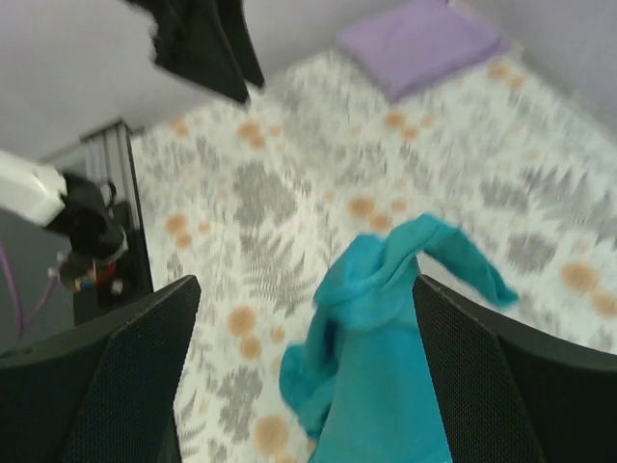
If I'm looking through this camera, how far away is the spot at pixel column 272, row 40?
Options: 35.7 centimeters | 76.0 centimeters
76.0 centimeters
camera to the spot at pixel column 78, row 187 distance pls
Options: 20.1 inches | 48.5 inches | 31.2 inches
20.1 inches
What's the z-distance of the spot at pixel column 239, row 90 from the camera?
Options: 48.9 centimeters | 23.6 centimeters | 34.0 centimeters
34.0 centimeters
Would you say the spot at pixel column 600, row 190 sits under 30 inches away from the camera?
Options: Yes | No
Yes
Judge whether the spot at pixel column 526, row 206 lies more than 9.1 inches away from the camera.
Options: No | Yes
Yes
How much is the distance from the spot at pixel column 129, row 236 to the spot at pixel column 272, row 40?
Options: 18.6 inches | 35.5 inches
18.6 inches
